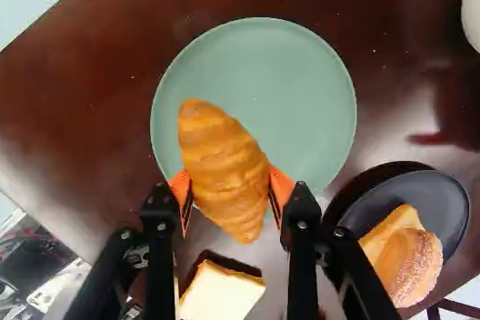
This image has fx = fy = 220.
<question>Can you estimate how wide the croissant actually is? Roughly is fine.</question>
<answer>59 millimeters.</answer>
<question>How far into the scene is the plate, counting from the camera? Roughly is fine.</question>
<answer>275 millimeters.</answer>
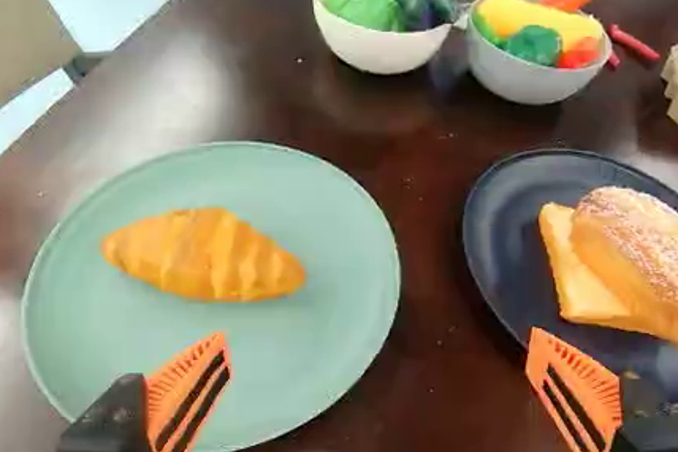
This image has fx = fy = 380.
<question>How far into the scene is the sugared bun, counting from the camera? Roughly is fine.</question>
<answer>256 millimeters.</answer>
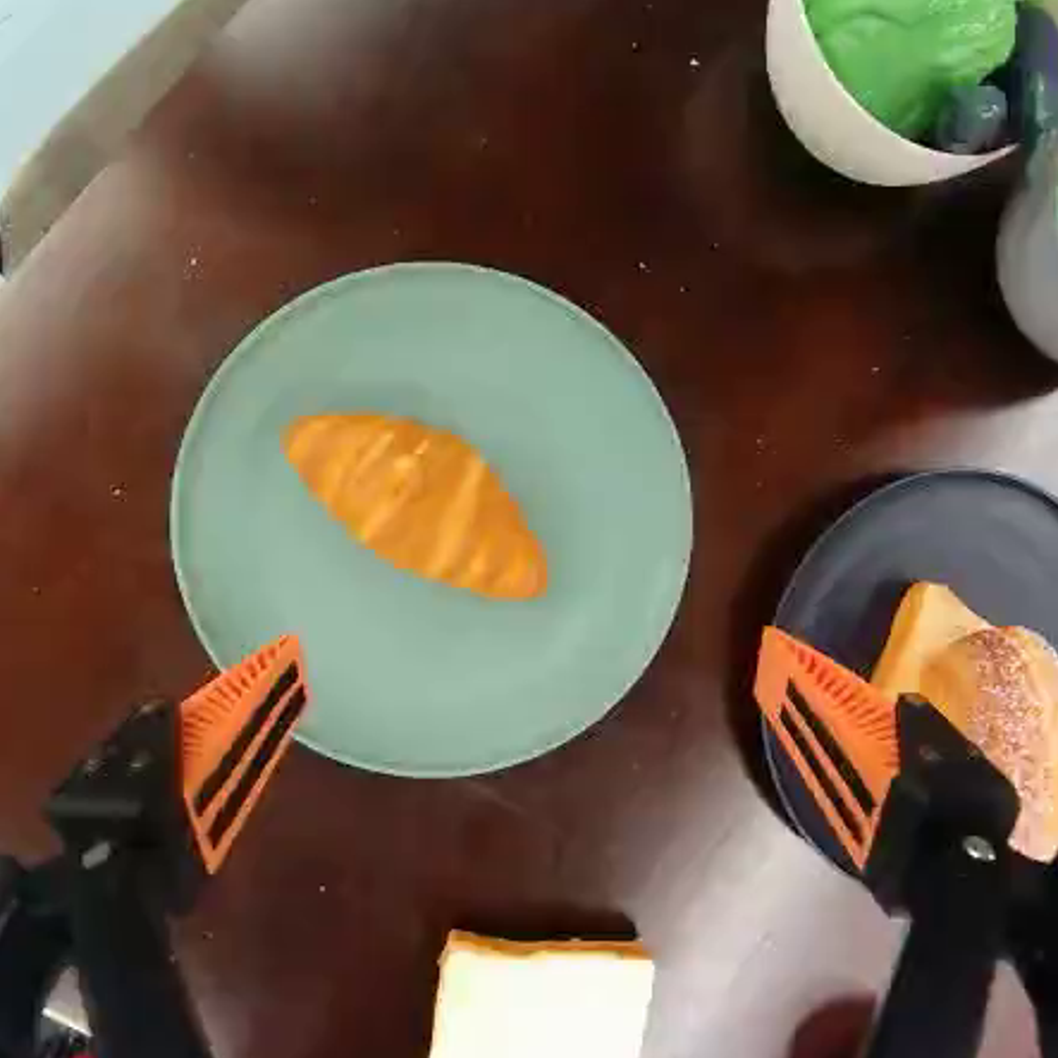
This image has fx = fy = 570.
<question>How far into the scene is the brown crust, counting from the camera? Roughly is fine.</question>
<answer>293 millimeters.</answer>
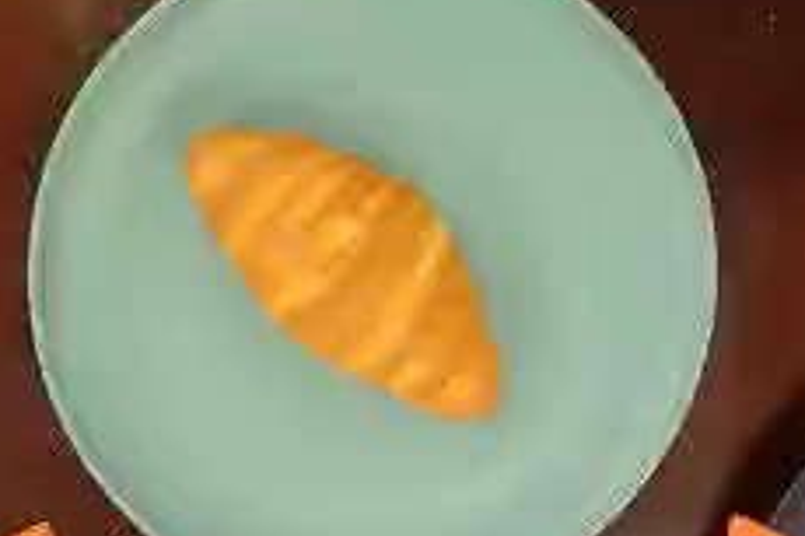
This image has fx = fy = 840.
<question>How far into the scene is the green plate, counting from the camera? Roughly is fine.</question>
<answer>341 millimeters.</answer>
